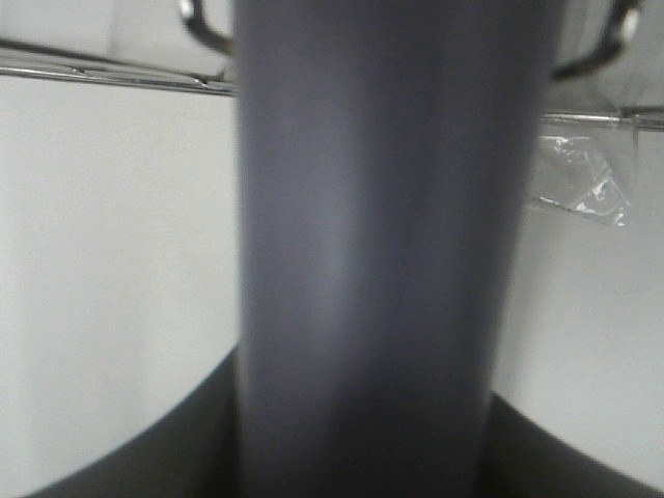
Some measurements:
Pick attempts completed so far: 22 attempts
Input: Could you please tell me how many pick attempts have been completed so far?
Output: So far, 22 attempts have been completed.
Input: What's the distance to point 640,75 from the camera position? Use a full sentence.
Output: Measured from the camera, point 640,75 is 0.135 m away.
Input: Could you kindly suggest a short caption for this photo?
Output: Blurry dark shape before metal rods
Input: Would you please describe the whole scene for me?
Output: A blurry, dark grey shape fills the middle of the view, very close to the camera, and hides much of what is behind it. Behind it is a plain, pale surface, with thin shiny metal rods running across near the top. A piece of crinkled clear plastic is on the right, below the rods.
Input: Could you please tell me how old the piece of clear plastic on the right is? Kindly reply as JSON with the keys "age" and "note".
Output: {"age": null, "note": "The photo doesn't show how old the plastic is, so I can't tell."}
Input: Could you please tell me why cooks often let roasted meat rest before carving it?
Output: Resting helps the meat hold on to more of its juices when it is carved.
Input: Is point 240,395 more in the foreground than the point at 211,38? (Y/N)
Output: Y
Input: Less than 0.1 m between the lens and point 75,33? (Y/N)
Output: N
